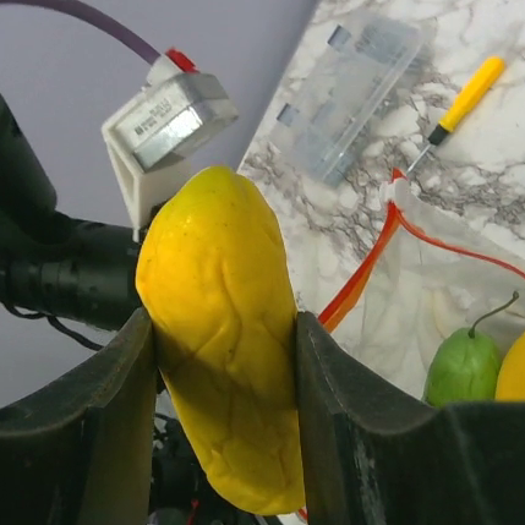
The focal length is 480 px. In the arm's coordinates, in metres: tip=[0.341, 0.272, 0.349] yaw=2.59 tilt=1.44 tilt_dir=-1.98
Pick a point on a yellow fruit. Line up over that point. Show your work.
Yellow fruit: pixel (213, 284)
Spot straight below the gripper: (233, 320)
Offset right in the image ~ 0.020 m, ignoring height (the point only appears left of the landing spot because of the viewpoint)
Offset up in the image ~ -0.003 m
Image right, in the arm's axes = (cos(yaw), sin(yaw)) = (cos(2.59), sin(2.59)) = (-0.852, 0.524)
Image up, in the arm's axes = (-sin(yaw), cos(yaw)) = (-0.524, -0.852)
Move = offset right * image right + offset up * image up = 0.020 * (-0.852, 0.524) + (-0.003) * (-0.524, -0.852) = (-0.015, 0.013) m
New position = tip + move = (0.341, 0.272) + (-0.015, 0.013) = (0.326, 0.285) m
Distance to move = sqrt((-0.015)**2 + 0.013**2) = 0.01985 m
Lined up already (within 0.02 m)? 0.01985 < 0.02, so yes
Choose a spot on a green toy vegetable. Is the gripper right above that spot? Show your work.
Green toy vegetable: pixel (465, 365)
Spot straight below the gripper: (233, 320)
Offset right in the image ~ -0.005 m, ignoring height (the point only appears right of the landing spot because of the viewpoint)
Offset up in the image ~ 0.021 m, ignoring height (the point only appears below the landing spot because of the viewpoint)
Image right, in the arm's axes = (cos(yaw), sin(yaw)) = (cos(2.59), sin(2.59)) = (-0.852, 0.524)
Image up, in the arm's axes = (-sin(yaw), cos(yaw)) = (-0.524, -0.852)
Move = offset right * image right + offset up * image up = -0.005 * (-0.852, 0.524) + 0.021 * (-0.524, -0.852) = (-0.007, -0.021) m
New position = tip + move = (0.341, 0.272) + (-0.007, -0.021) = (0.334, 0.251) m
Distance to move = sqrt((-0.007)**2 + (-0.021)**2) = 0.022 m
Lined up (within 0.02 m)? 0.022 >= 0.02, so no
